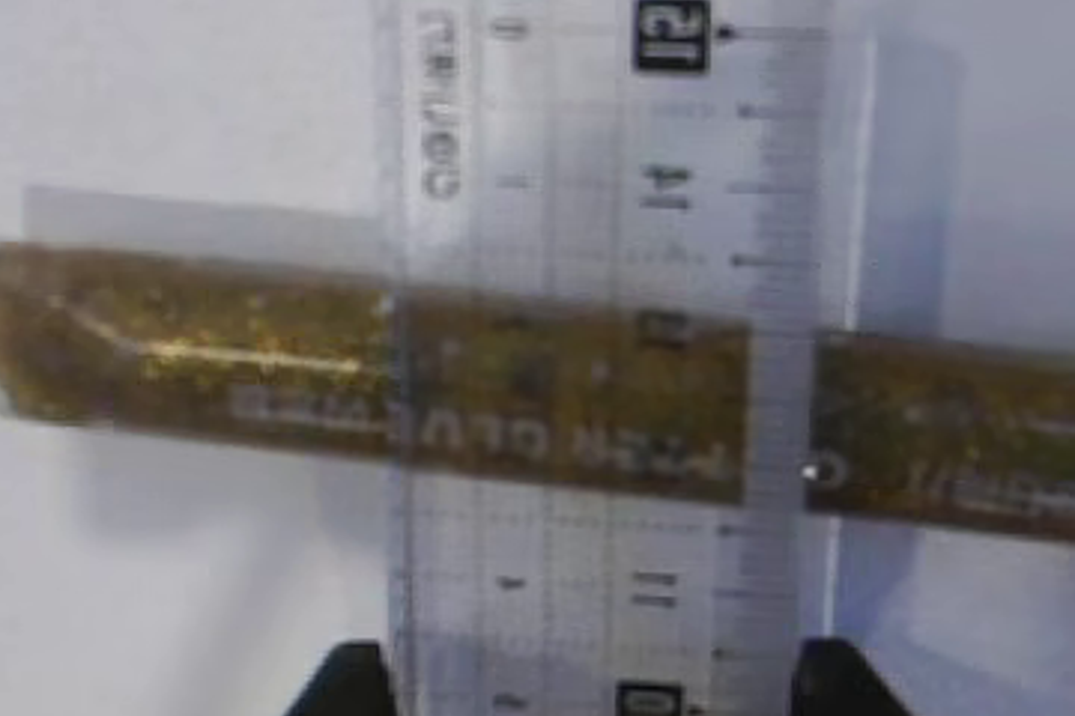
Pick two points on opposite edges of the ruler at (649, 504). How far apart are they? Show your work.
Physical span ~ 2.9 cm
Edges: (395, 504), (798, 504)
Span in pixels = 798 - 395 = 403 px
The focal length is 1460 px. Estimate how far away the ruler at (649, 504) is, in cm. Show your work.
Distance from the camera = focal length * physical span / span in pixels = 1460 * 2.9 / 403 = 10.5 cm
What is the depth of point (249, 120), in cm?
11.2
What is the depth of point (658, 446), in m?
0.10
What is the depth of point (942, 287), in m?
0.11
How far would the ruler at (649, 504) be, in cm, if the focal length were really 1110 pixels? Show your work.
Distance from the camera = focal length * physical span / span in pixels = 1110 * 2.9 / 403 = 8.0 cm
